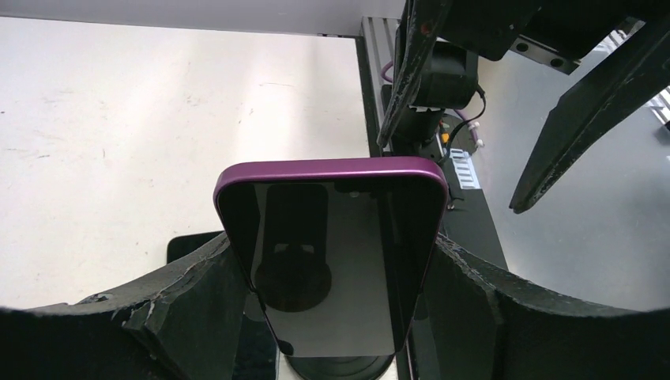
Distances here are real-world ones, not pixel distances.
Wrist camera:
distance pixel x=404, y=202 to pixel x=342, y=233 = 0.9 in
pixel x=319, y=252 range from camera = 4.7 in
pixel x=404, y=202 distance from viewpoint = 4.1 in
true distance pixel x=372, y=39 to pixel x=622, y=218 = 19.4 in
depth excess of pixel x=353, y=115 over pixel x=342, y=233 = 16.0 in
